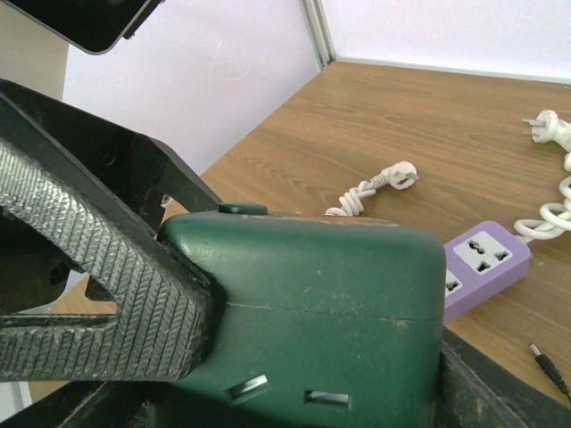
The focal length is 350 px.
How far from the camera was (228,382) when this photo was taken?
6.7 cm

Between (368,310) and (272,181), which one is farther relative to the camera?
(272,181)

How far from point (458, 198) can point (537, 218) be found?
0.074 m

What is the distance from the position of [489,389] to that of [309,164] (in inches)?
17.90

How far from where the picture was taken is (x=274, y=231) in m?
0.069

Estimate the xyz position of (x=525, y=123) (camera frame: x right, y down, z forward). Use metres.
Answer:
(0.284, -0.109, 0.410)

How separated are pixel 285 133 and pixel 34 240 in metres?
0.491

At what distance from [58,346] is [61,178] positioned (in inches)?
1.19

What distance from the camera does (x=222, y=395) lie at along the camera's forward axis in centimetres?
6.7

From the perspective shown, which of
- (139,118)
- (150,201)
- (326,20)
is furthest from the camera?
(326,20)

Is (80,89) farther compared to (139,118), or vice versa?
(139,118)

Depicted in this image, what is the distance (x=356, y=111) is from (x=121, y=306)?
538mm

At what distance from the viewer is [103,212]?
0.206 ft

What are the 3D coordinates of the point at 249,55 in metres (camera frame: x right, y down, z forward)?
(-0.067, -0.286, 0.621)

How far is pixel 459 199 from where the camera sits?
37.5 centimetres

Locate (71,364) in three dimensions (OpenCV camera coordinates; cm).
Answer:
(-3.9, 2.7, 6.2)

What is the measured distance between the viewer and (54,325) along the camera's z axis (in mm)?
63

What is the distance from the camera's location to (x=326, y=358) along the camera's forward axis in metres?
0.065

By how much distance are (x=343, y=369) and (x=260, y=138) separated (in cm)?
55.5

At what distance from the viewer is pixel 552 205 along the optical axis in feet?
1.038

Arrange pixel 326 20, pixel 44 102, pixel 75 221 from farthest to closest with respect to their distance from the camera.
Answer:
1. pixel 326 20
2. pixel 44 102
3. pixel 75 221

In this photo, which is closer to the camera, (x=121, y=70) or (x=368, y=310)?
(x=368, y=310)

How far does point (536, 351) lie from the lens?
0.260 meters
